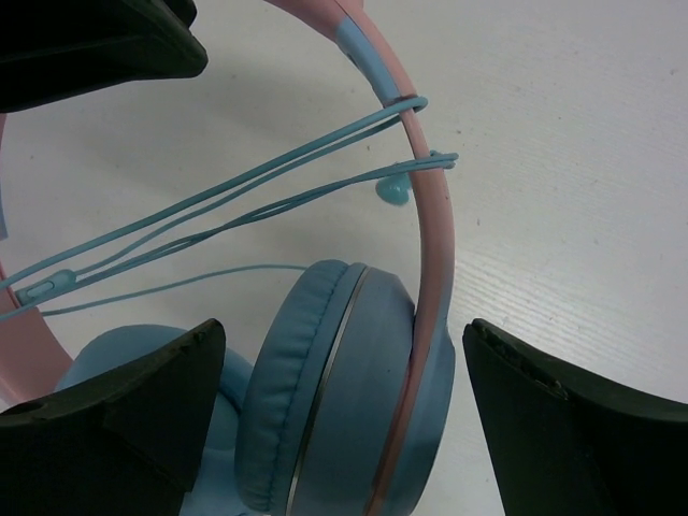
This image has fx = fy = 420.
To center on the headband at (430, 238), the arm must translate right.
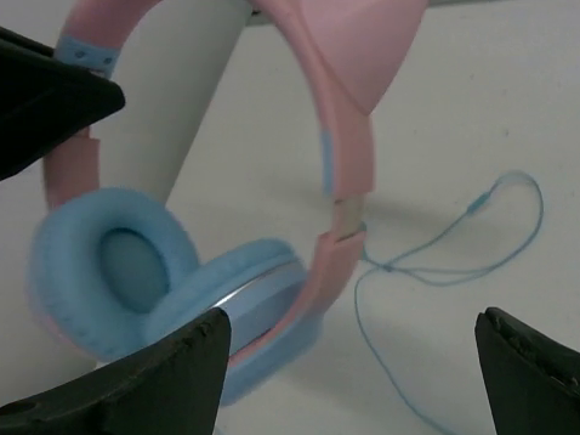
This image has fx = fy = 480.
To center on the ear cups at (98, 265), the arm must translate left.
